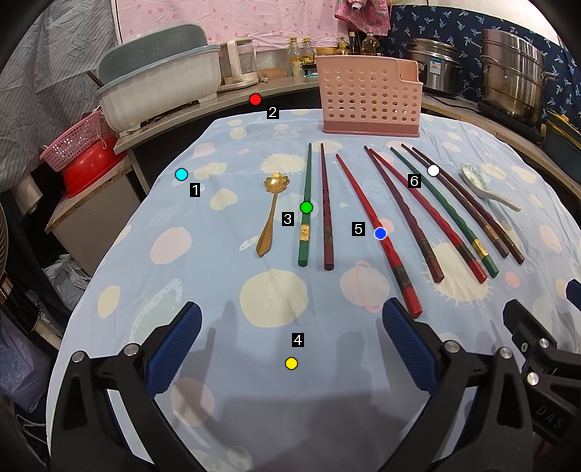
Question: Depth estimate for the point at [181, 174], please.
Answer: About 0.312 meters.

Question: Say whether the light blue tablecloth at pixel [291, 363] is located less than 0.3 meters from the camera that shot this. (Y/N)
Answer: Y.

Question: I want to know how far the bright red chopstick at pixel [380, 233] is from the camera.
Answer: About 0.177 meters.

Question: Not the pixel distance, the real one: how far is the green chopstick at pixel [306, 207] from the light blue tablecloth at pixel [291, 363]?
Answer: About 0.145 meters.

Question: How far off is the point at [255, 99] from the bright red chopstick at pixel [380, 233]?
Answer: About 0.599 meters.

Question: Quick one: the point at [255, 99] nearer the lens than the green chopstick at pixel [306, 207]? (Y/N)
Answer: N.

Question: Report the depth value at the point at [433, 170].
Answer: About 0.245 meters.

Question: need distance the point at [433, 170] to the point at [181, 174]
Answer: About 0.368 meters.

